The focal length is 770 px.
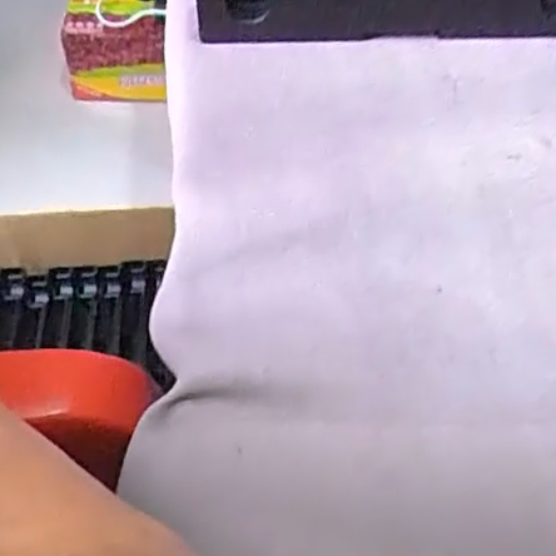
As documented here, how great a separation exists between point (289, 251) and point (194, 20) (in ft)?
0.454

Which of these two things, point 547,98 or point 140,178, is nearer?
point 547,98

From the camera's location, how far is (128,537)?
189 millimetres

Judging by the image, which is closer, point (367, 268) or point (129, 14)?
point (367, 268)

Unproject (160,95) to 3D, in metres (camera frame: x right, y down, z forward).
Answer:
(-0.167, -0.260, 1.088)

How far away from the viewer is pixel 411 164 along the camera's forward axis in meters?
0.328

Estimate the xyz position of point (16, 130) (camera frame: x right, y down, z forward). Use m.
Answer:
(-0.449, -0.253, 1.305)

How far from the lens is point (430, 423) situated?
0.847ft

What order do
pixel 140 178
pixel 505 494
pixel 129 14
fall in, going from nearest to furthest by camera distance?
pixel 505 494 → pixel 129 14 → pixel 140 178

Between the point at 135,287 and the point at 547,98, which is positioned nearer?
the point at 547,98

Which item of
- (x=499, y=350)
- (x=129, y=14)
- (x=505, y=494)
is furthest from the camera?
(x=129, y=14)

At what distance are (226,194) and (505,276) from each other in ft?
0.381

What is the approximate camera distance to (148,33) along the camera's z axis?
1013 millimetres

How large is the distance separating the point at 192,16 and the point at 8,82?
39.33 inches

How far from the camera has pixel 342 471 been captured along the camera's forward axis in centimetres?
24.6

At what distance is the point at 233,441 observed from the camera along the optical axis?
0.255 meters

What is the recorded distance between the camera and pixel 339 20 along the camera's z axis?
1.225 ft

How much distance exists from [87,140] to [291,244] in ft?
3.141

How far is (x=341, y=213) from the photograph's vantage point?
12.24 inches

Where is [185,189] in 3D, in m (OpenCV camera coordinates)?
(-0.039, -0.037, 0.323)

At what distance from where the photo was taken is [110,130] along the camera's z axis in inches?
45.35

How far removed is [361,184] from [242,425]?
11.8 cm
